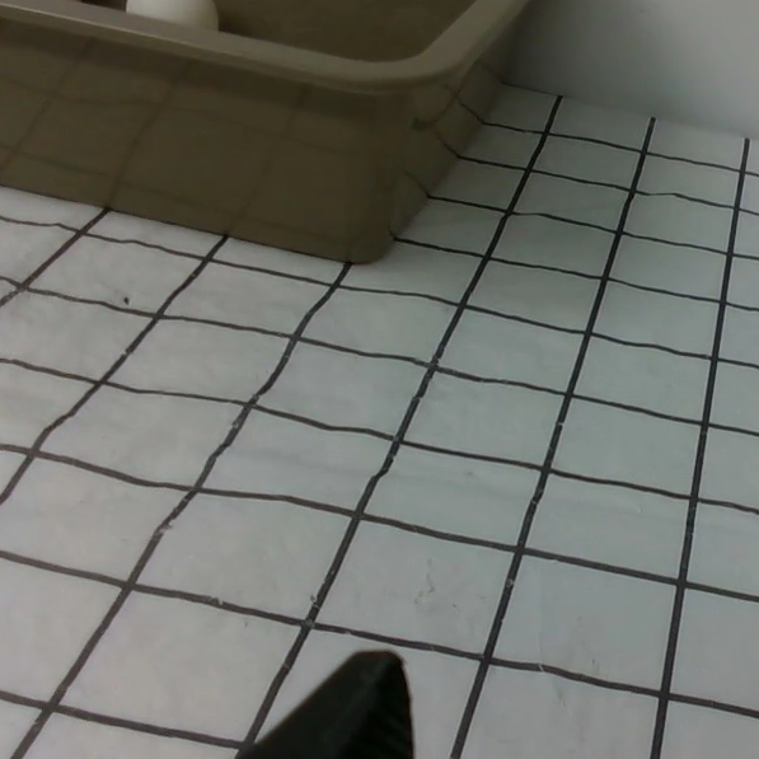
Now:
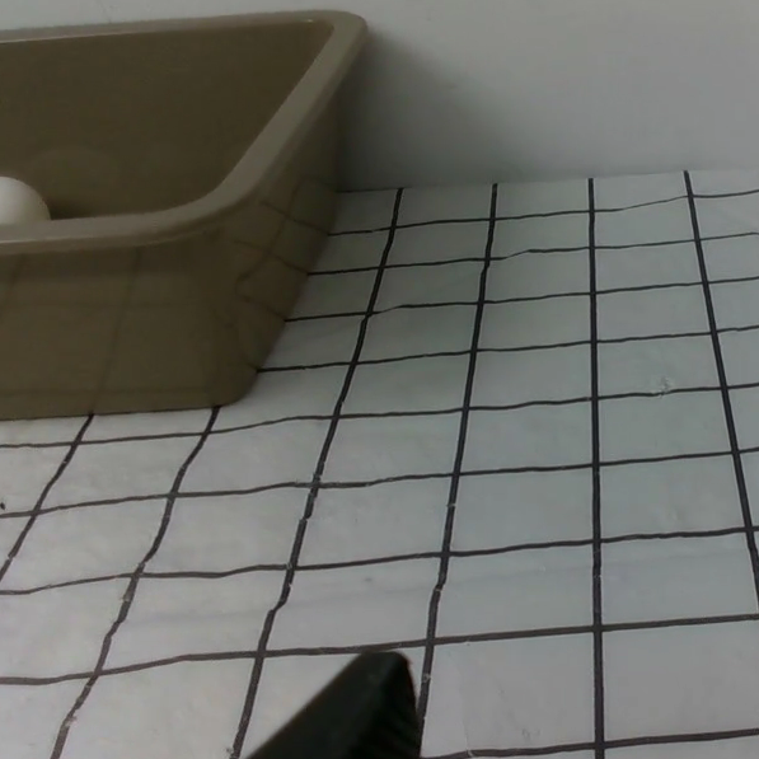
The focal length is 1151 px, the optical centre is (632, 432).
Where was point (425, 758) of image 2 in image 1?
[496, 660]
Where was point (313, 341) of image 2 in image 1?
[451, 224]
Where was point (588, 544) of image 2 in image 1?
[684, 500]
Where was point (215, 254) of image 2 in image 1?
[400, 117]
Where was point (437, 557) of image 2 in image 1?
[538, 471]
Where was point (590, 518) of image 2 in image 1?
[691, 474]
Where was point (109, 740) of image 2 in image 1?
[200, 557]
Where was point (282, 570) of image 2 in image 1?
[389, 440]
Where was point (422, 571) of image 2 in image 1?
[522, 480]
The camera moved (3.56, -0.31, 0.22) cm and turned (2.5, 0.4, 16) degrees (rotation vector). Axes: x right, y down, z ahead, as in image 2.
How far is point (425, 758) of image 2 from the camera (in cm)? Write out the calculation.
Same point in image 1: (496, 660)
Lens distortion: small
Without the rotation = (496, 660) rotated by (-2.5, -0.4, -16) degrees = (562, 742)
Disparity in x = 562 - 425 = 137 px
Pixels from centre = 562 - 632 = -70 px
Depth = (focal length * move right - pixels from centre * move ahead) / disparity = (1151 * 3.56 - (-70) * 0.22) / 137 = (4097.56 - (-15.4)) / 137 = 4112.96 / 137 = 30.0 cm
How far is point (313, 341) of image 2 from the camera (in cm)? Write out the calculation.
Same point in image 1: (451, 224)
Lens distortion: small
Without the rotation = (451, 224) rotated by (-2.5, -0.4, -16) degrees = (401, 333)
Disparity in x = 401 - 313 = 88 px
Pixels from centre = 401 - 632 = -231 px
Depth = (focal length * move right - pixels from centre * move ahead) / disparity = (1151 * 3.56 - (-231) * 0.22) / 88 = (4097.56 - (-50.82)) / 88 = 4148.38 / 88 = 47.1 cm
